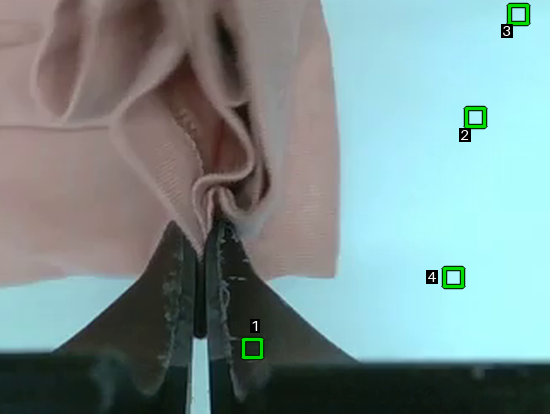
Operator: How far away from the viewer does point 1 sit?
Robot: 81 millimetres.
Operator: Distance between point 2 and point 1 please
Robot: 161 millimetres.
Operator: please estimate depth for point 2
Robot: 220 millimetres.
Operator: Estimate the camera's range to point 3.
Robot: 212 millimetres.
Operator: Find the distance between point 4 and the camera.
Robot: 232 millimetres.
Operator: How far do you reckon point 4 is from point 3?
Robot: 87 millimetres.
